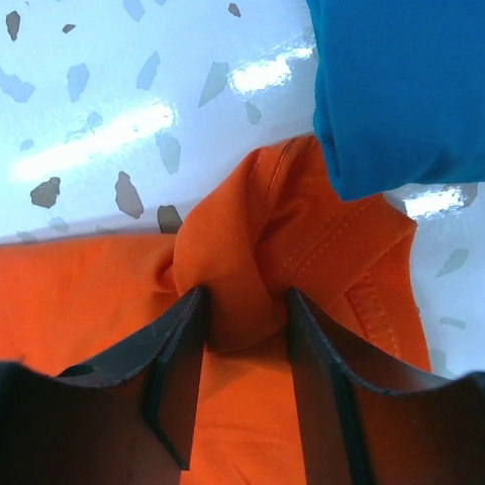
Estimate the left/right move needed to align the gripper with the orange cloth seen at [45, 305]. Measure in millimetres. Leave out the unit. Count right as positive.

-95

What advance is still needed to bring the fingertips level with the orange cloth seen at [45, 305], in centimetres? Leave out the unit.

1.7

